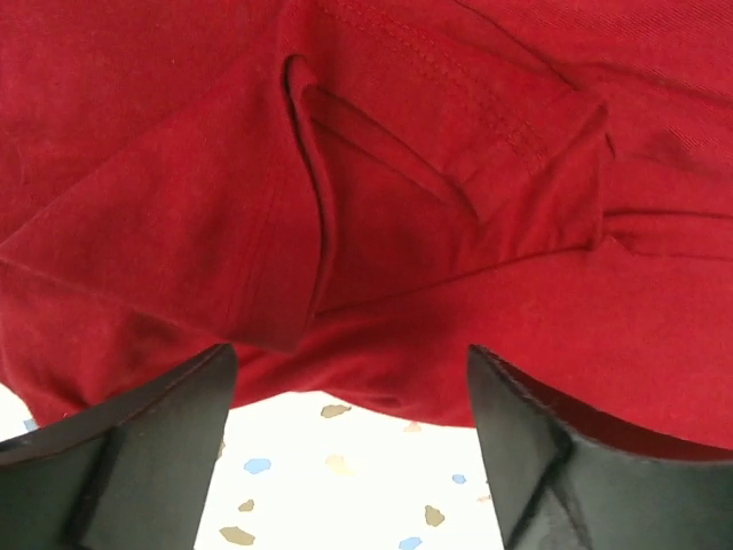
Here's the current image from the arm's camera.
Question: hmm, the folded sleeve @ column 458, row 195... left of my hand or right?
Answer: right

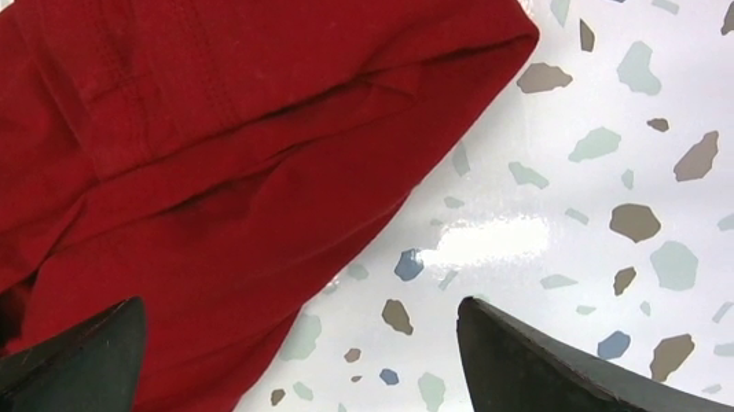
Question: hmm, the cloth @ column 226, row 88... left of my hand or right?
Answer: left

